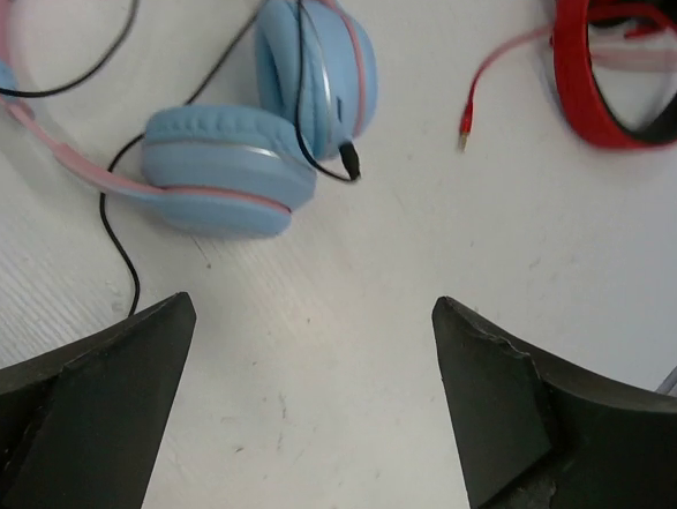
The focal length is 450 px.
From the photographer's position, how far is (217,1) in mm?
269

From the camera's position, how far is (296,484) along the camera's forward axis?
29.3 centimetres

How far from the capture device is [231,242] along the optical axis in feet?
0.900

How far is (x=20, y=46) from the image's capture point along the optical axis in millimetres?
232

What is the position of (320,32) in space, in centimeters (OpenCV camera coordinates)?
(-0.9, -10.8, 22.1)

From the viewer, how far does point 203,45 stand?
267mm

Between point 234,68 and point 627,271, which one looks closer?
point 234,68

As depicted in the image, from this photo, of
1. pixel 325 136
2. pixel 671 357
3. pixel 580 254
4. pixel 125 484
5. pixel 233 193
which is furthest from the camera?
pixel 671 357

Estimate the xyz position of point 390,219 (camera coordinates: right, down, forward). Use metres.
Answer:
(0.036, -0.024, 0.317)

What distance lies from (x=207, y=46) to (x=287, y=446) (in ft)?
0.831

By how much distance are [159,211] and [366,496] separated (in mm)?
237

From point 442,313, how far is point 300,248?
16.2 cm

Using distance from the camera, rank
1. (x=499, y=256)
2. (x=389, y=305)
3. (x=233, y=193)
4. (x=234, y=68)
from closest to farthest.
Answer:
(x=233, y=193), (x=234, y=68), (x=389, y=305), (x=499, y=256)

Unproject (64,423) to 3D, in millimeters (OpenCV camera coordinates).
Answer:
(-47, 29, 76)

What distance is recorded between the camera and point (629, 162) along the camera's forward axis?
0.408 meters

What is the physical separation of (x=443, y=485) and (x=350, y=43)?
1.015 feet

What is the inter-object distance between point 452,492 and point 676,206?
1.122ft

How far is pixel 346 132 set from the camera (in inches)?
9.36

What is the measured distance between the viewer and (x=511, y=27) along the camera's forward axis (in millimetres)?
355

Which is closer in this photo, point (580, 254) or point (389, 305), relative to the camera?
point (389, 305)

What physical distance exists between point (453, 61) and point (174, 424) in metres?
0.312

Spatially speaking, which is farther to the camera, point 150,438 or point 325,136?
point 325,136

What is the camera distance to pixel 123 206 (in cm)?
25.2
